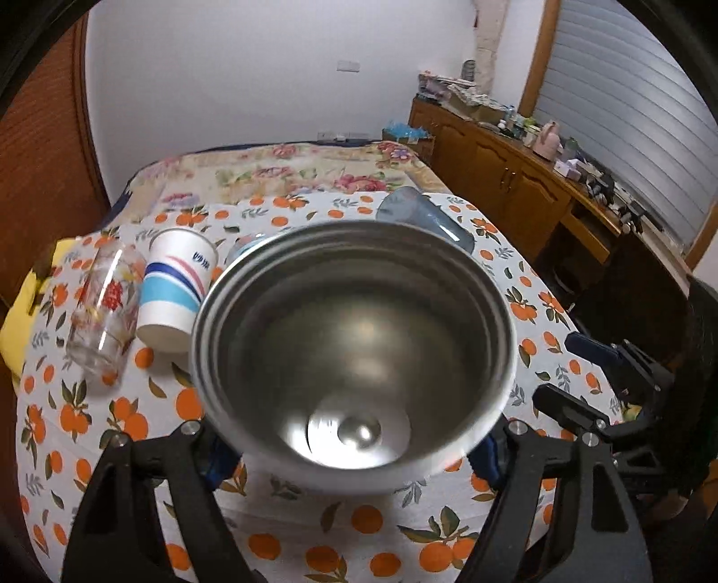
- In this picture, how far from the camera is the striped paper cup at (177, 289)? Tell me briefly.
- That's 17.0 cm.
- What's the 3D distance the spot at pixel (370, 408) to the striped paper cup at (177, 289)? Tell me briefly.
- I'd say 15.7 cm.
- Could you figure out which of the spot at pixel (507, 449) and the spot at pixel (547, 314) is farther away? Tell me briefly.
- The spot at pixel (547, 314), I'd say.
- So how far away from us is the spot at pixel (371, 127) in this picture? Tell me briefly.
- The spot at pixel (371, 127) sits about 197.2 cm away.
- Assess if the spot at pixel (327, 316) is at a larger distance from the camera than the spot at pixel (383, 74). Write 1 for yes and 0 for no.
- 0
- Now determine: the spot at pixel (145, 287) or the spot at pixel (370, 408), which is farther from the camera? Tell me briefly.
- The spot at pixel (145, 287) is farther.
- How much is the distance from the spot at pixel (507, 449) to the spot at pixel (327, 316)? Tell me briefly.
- I'd say 9.0 cm.
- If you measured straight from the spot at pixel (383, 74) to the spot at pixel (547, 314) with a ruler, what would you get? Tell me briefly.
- About 220.4 cm, straight-line.
